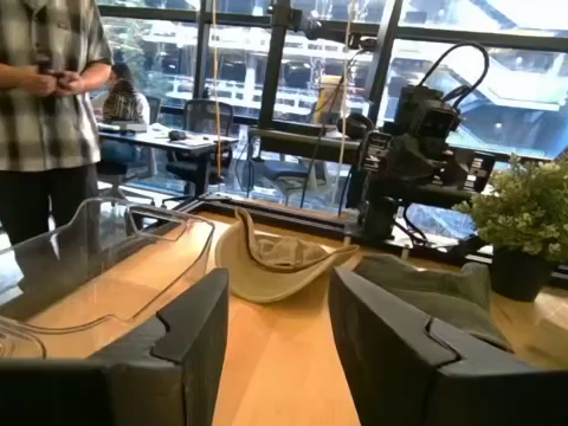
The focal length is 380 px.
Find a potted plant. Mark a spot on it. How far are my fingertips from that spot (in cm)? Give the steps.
Where the fingertips would meet: pixel (271, 283), depth ≈ 11.0 cm
Potted plant: pixel (541, 218), depth ≈ 52.2 cm
Forward = object depth − fingertip depth = 52.2 − 11.0 = 41.2 cm
Right of the fingertips ≈ 41.1 cm
Down from the fingertips ≈ -1.7 cm
Straight-line distance = √(forward² + right² + down²) = √(41.2² + 41.1² + (-1.7)²) = 58.2 cm
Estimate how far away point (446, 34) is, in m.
2.958
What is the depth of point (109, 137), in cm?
212.9
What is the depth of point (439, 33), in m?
2.964
